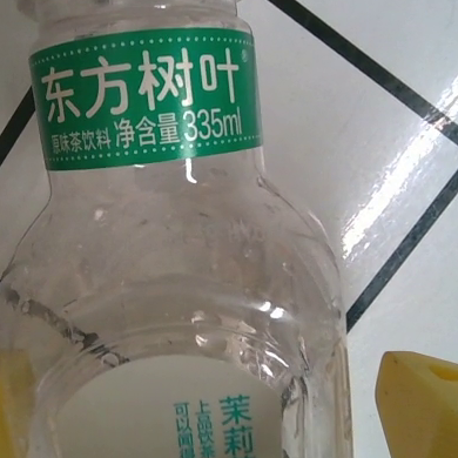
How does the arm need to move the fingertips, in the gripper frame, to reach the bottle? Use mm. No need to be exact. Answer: left: 6 millimeters, up: 24 millimeters, back: 13 millimeters
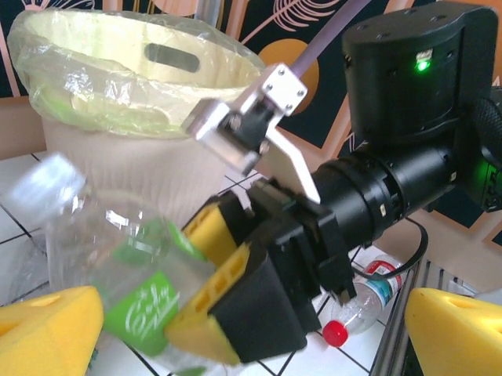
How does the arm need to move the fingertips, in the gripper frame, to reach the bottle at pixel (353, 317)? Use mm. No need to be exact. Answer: right: 147 millimeters, down: 292 millimeters, forward: 250 millimeters
